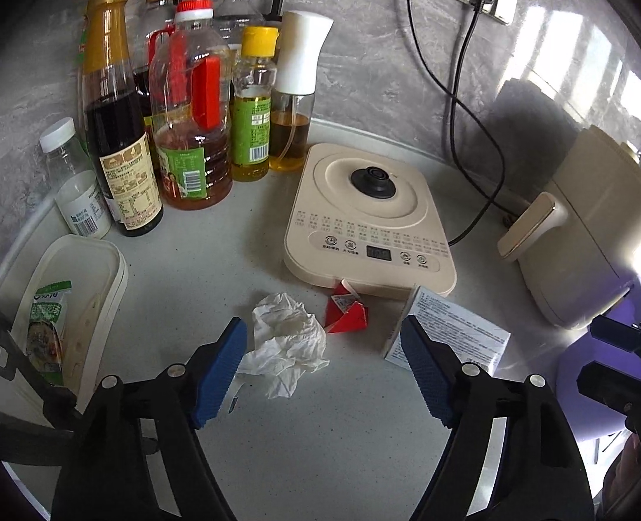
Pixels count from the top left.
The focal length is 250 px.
Prompt: What's the camera depth reading for the red wrapper seen at 345,316? (Unit: millimeters) Number only.
Response: 183

Prompt: What's the camera depth reading for the grey counter seen at 344,444? (Unit: millimeters) Number only.
Response: 144

Prompt: Give me the range from the camera to pixel 119,355. (Unit: millimeters) Number only.
Response: 143

Prompt: Let me check the distance from the red wrapper seen at 345,316 to pixel 119,355. (Unit: millimeters) Number only.
Response: 184

Prompt: depth of the crumpled white tissue seen at 287,344
(Unit: millimeters) Number only.
Response: 168

Prompt: distance from camera to pixel 248,54? (Unit: millimeters) Number only.
Response: 174

